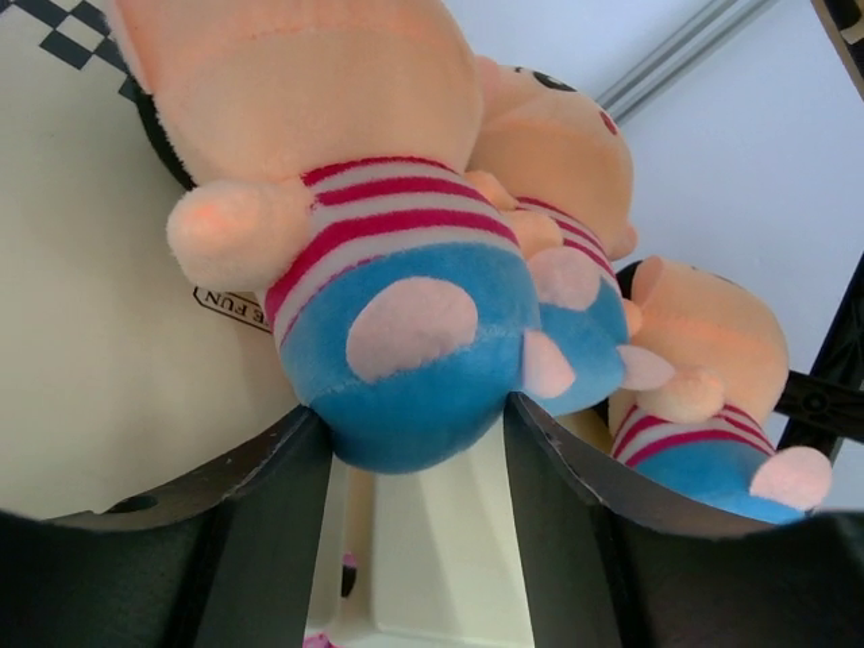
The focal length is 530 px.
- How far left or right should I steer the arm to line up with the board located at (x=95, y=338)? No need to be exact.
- For the board located at (x=95, y=338): 3 in to the left.
